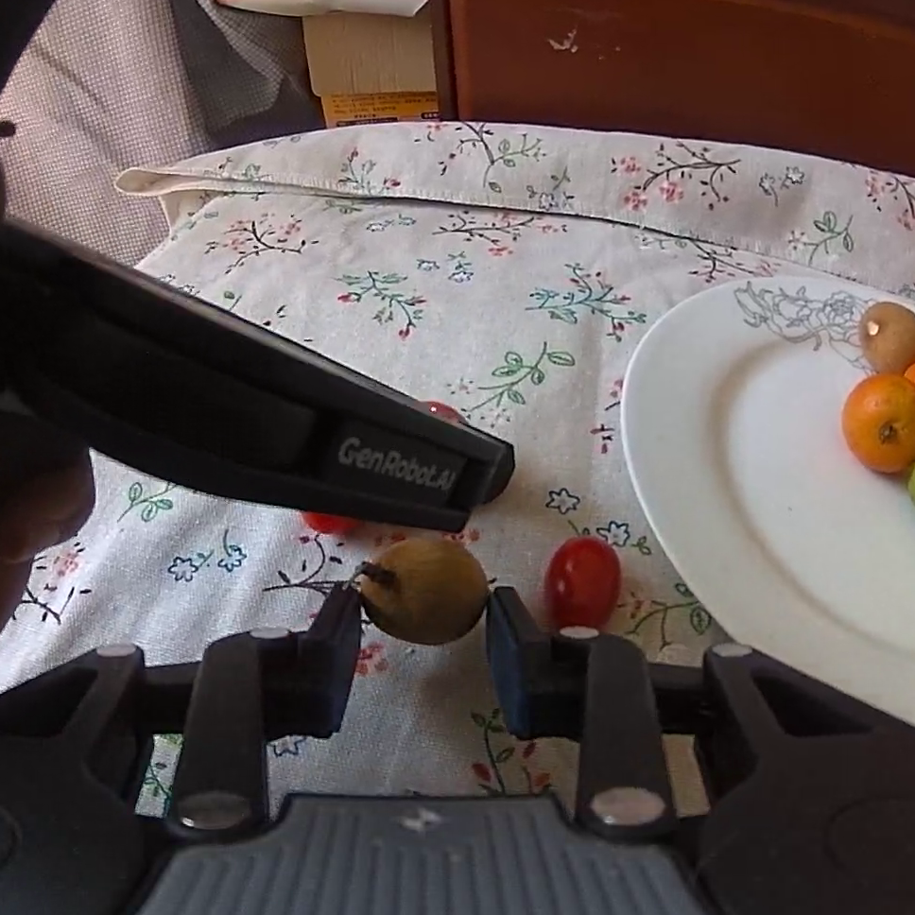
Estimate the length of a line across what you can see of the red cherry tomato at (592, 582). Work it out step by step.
Physical size ≈ 2.0 cm
Endpoints: (543, 582), (622, 582)
Apparent size = 622 − 543 = 79 px
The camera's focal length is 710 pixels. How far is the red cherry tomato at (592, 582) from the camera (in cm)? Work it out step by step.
Distance = focal length × physical size ÷ apparent size = 710 × 2.0 ÷ 79 = 18.0 cm
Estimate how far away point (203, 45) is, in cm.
46.1
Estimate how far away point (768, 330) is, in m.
0.243
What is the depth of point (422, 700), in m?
0.166
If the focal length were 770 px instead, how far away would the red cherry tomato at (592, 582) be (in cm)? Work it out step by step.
Distance = focal length × physical size ÷ apparent size = 770 × 2.0 ÷ 79 = 19.5 cm
